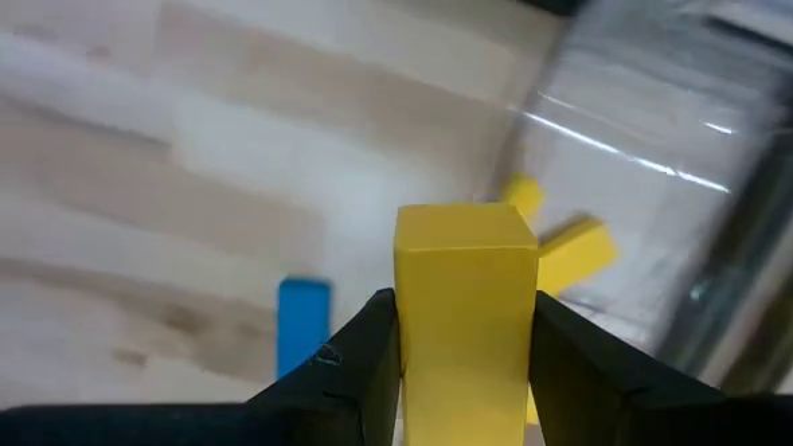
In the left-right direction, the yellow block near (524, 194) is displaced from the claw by four centimetres to the right.
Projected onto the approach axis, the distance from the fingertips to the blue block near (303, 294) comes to fourteen centimetres.
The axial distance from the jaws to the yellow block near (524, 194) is thirteen centimetres.
